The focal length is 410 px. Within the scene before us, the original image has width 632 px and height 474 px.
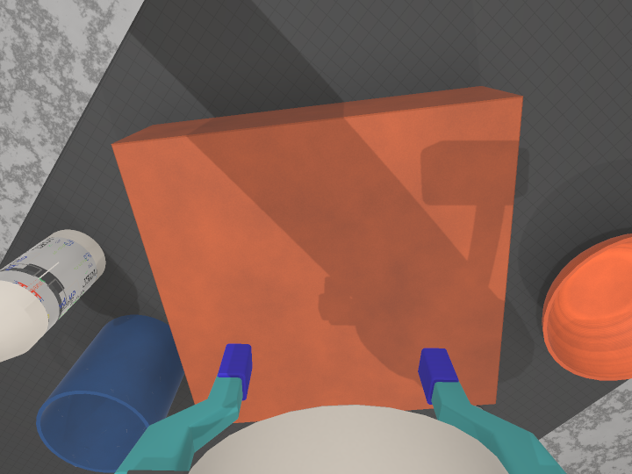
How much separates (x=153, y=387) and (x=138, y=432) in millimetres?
65

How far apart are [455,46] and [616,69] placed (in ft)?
0.366

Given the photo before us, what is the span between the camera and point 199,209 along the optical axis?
25.4 centimetres

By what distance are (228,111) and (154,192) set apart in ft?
0.277

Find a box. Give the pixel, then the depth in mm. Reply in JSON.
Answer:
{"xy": [333, 243], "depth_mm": 263}

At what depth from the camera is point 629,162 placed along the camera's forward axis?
306mm

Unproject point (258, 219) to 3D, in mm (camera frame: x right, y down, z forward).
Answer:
(-36, -11, 257)

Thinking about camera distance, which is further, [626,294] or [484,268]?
[626,294]

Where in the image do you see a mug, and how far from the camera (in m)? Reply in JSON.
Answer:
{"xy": [122, 375], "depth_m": 0.306}

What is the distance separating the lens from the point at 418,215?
0.834 feet

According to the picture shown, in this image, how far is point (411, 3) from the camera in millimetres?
264

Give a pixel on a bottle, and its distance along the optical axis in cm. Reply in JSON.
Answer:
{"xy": [45, 287], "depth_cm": 27.5}

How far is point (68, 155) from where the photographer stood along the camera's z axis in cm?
30.9

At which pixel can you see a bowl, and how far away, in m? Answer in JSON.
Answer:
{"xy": [592, 312], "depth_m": 0.356}

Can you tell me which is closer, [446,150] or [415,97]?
[446,150]

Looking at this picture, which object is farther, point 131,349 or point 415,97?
point 131,349

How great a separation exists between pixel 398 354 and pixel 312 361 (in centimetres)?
6.3

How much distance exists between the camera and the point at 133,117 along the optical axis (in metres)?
0.296

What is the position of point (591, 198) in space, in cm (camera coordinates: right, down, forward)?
(21.2, -2.9, 31.8)

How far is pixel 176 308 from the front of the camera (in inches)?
11.23

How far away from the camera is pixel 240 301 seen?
28.2 centimetres
